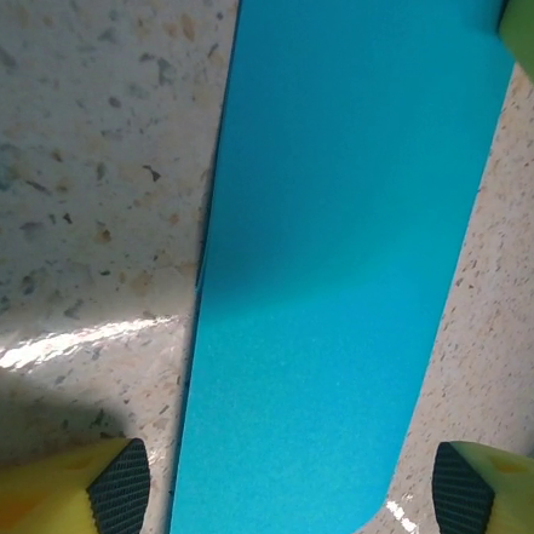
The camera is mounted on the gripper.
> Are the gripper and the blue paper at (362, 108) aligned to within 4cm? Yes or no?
no
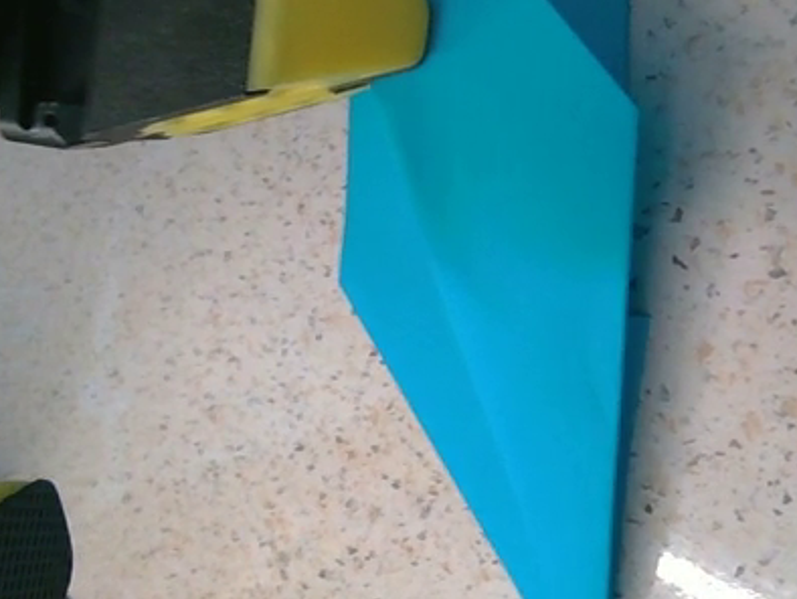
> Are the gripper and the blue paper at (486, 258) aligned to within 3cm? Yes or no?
yes
